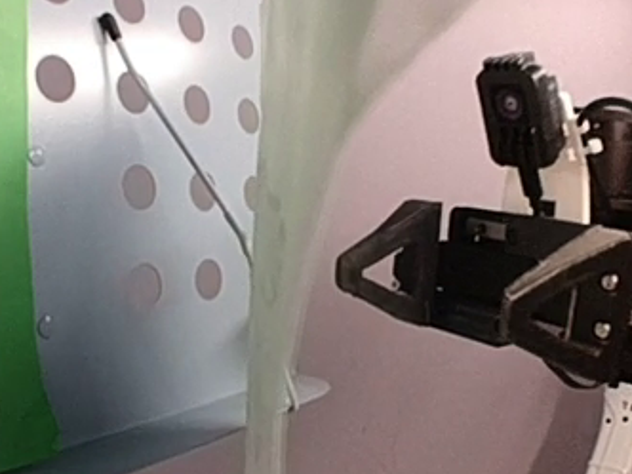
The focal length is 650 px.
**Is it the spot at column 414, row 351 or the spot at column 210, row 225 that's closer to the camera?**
The spot at column 210, row 225

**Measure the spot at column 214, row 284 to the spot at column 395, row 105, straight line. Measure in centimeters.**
48.2 centimeters

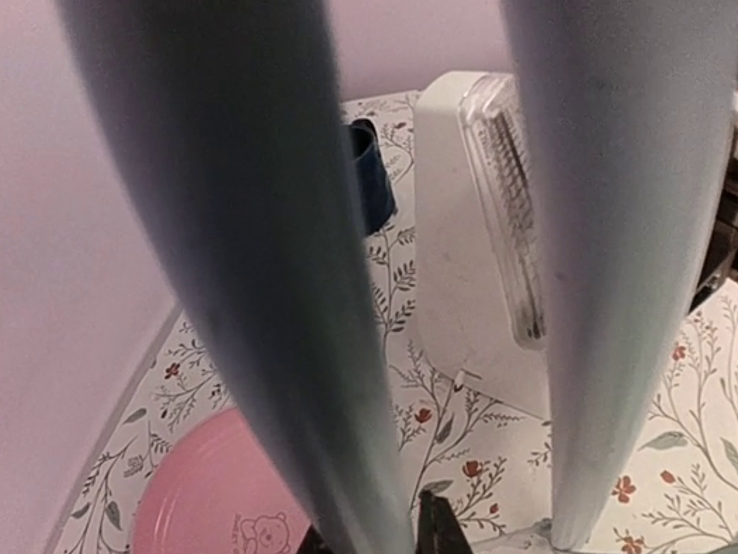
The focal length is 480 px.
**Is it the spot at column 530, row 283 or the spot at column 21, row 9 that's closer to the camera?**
The spot at column 530, row 283

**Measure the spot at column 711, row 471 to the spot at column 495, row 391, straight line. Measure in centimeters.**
15.0 centimeters

